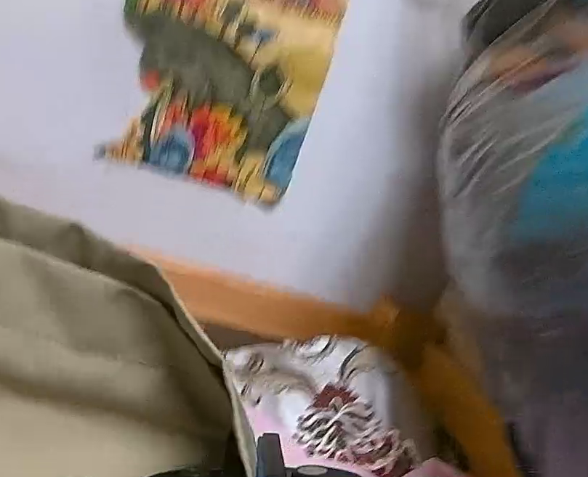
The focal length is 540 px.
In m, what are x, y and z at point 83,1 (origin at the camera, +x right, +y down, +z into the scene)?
(-0.247, -0.298, 0.579)

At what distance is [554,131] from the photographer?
0.364 m

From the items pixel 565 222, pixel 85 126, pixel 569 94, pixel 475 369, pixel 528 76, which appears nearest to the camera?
pixel 565 222

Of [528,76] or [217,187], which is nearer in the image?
[528,76]

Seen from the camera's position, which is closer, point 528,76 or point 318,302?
point 528,76

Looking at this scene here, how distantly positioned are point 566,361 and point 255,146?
46.0 cm

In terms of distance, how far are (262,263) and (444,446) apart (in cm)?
31.8

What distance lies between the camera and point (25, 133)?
1.939ft

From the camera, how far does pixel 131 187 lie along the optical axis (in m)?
0.631

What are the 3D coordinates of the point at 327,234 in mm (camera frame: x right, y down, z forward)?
(43, -5, 692)

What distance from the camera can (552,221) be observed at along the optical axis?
0.332m

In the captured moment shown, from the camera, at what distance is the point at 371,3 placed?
2.132ft

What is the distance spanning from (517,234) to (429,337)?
0.303 metres

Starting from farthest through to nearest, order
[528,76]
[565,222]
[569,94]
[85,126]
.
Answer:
[85,126] > [528,76] > [569,94] > [565,222]

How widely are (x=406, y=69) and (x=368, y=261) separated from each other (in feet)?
0.851

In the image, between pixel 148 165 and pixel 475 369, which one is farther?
pixel 148 165

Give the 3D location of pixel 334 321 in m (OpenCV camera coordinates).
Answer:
(0.048, 0.098, 0.633)

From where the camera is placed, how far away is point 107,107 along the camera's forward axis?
1.995 feet

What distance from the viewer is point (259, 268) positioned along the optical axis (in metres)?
0.681

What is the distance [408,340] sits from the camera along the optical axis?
2.064 ft

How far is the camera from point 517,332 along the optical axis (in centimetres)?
35.0

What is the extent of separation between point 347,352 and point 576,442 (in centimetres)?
28.8

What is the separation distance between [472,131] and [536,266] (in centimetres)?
17.8
